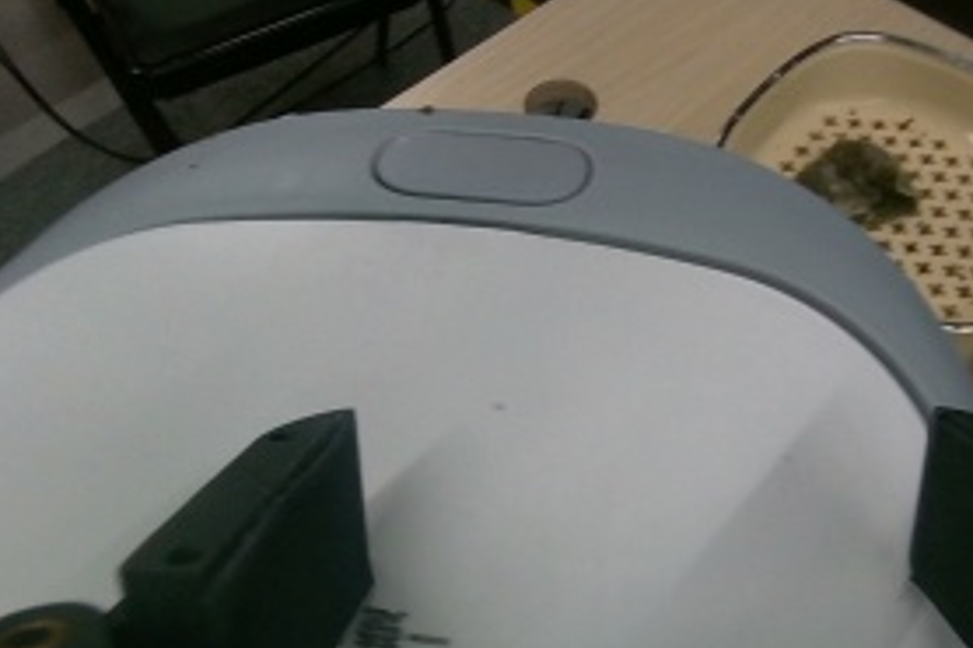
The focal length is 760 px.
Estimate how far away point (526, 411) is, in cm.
10.1
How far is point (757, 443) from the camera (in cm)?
9.9
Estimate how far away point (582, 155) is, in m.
0.129
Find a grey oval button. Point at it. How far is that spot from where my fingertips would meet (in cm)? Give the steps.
Where the fingertips would meet: at (632, 457), depth ~ 11.4 cm
Grey oval button: at (481, 166), depth ~ 12.5 cm
Ahead = object depth - fingertip depth = 12.5 - 11.4 = 1.1 cm
Right of the fingertips ~ -2.4 cm
Down from the fingertips ~ -4.7 cm
Total distance = sqrt(ahead**2 + right**2 + down**2) = sqrt(1.1**2 + (-2.4)**2 + (-4.7)**2) = 5.4 cm
